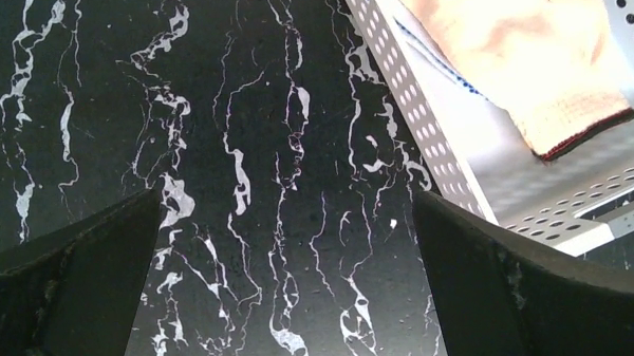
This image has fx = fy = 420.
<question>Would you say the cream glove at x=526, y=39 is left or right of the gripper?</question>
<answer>Right, that's it.</answer>
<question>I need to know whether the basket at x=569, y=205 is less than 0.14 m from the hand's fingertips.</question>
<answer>no</answer>
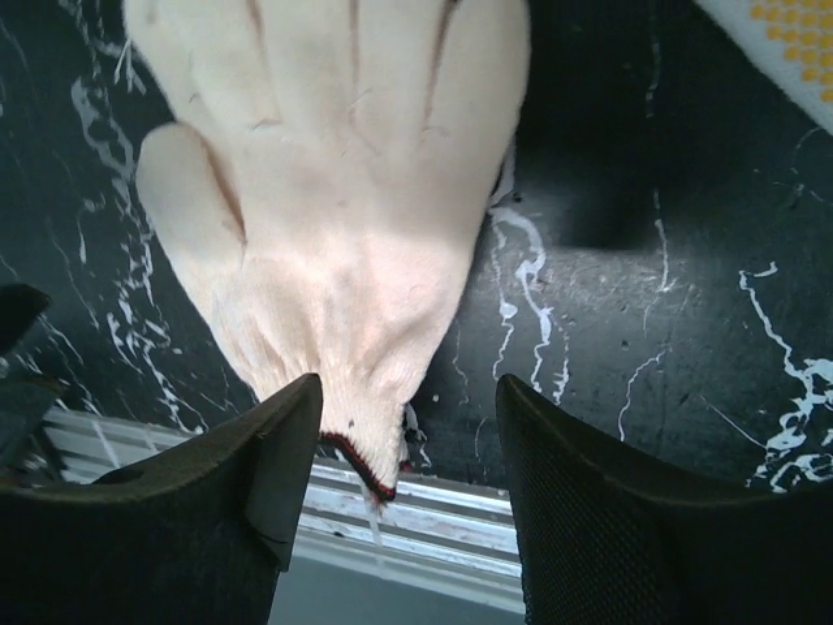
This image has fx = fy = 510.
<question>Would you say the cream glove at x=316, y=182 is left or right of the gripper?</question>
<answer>Left, that's it.</answer>
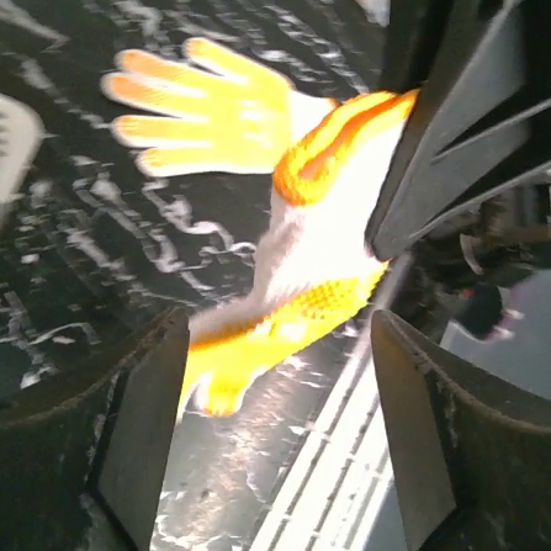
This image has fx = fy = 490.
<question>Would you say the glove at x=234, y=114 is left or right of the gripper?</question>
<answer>Left, that's it.</answer>
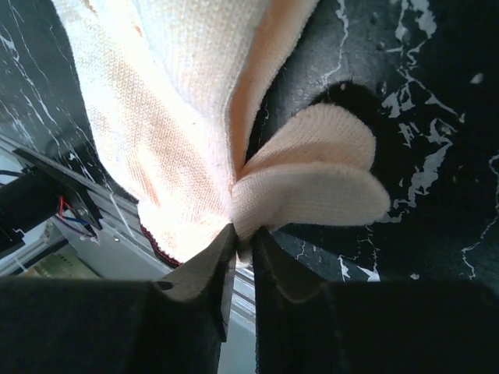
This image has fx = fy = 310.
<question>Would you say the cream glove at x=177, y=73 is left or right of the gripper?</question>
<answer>Left, that's it.</answer>
